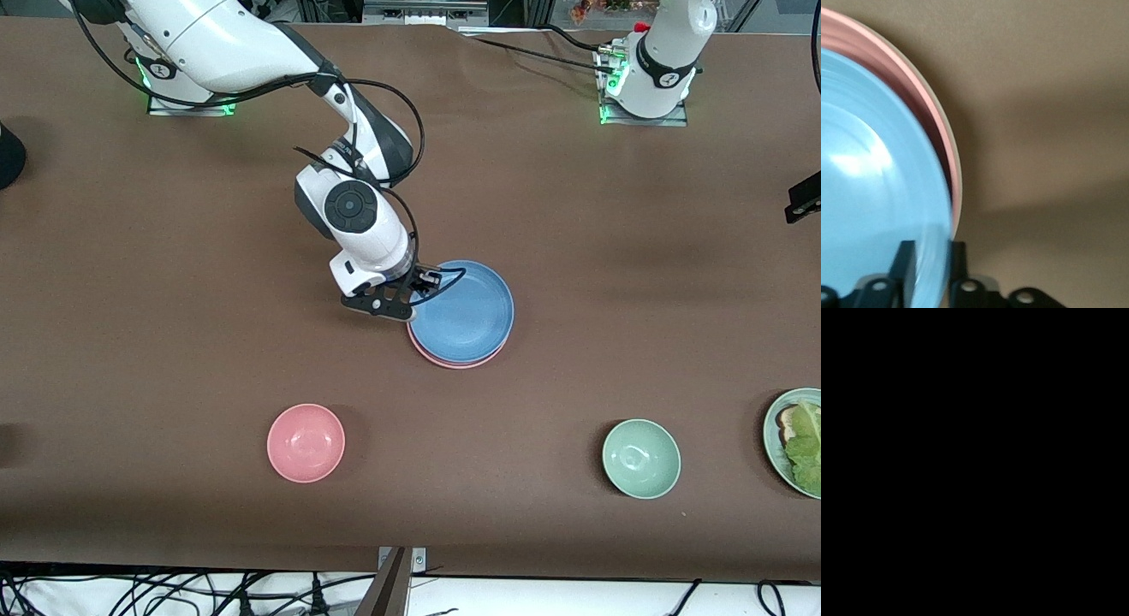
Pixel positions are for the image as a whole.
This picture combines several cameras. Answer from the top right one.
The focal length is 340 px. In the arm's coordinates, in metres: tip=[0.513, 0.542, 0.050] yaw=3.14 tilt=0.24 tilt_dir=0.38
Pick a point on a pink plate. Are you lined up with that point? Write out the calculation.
Pink plate: pixel (898, 62)
Spot straight below the gripper: (933, 262)
Offset right in the picture ≈ -0.017 m
Offset up in the picture ≈ 0.096 m
Picture right, in the arm's axes = (cos(yaw), sin(yaw)) = (cos(3.14), sin(3.14)) = (-1.000, 0.002)
Picture up, in the arm's axes = (-sin(yaw), cos(yaw)) = (-0.002, -1.000)
Move = offset right × picture right + offset up × picture up = -0.017 × (-1.000, 0.002) + 0.096 × (-0.002, -1.000) = (0.017, -0.096) m
Goal = tip + move = (0.513, 0.542) + (0.017, -0.096) = (0.530, 0.446) m
Length of the move = √(0.017² + (-0.096)²) = 0.097 m
Lined up (within 0.02 m)? 0.097 ≥ 0.02, so no
